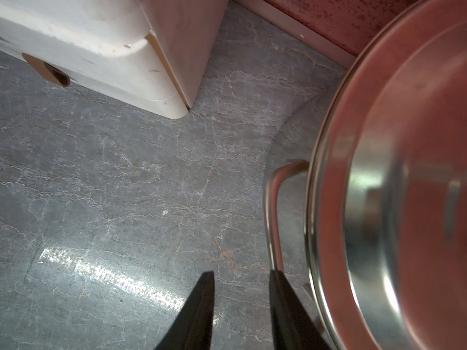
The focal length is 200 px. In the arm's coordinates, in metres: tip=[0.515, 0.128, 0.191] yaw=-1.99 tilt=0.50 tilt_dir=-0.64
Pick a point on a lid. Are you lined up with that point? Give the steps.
Lid: pixel (417, 136)
Where the gripper would land: (225, 214)
Gap right in the picture ≈ 0.094 m
Gap up in the picture ≈ 0.068 m
Picture right, in the arm's axes = (cos(yaw), sin(yaw)) = (cos(-1.99), sin(-1.99)) = (-0.407, -0.913)
Picture up, in the arm's axes = (-sin(yaw), cos(yaw)) = (0.913, -0.407)
Move = gap right * picture right + gap up * picture up = 0.094 * (-0.407, -0.913) + 0.068 * (0.913, -0.407) = (0.024, -0.113) m
New position = tip + move = (0.515, 0.128) + (0.024, -0.113) = (0.539, 0.015) m
Length of the move = sqrt(0.024^2 + (-0.113)^2) = 0.116 m
Lined up (within 0.02 m)? 0.116 >= 0.02, so no
